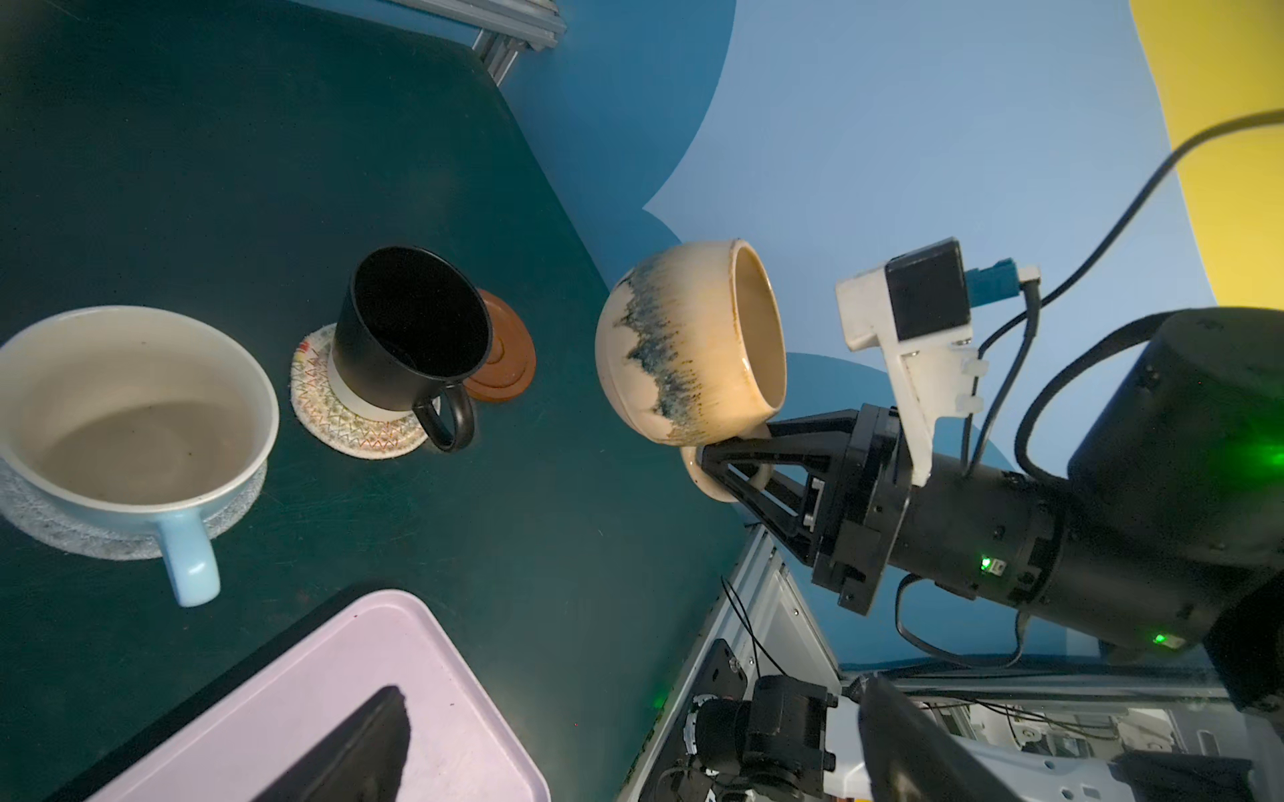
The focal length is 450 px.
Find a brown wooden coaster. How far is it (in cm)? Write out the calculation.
Position in the image: (509, 355)
Edges: (496, 402), (511, 307)
Size in pixels = √((511 - 496)² + (402 - 307)²) = 96 px
Actual size ≈ 10.0 cm
Depth = focal length × actual size / size in pixels = 450 × 10.0 / 96 = 46.9 cm
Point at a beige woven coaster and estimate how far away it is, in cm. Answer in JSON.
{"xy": [349, 429], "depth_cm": 32.8}
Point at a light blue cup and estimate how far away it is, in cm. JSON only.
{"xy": [132, 422], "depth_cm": 24.8}
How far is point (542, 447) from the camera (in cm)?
44.9
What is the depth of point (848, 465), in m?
0.21
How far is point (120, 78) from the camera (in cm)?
29.8
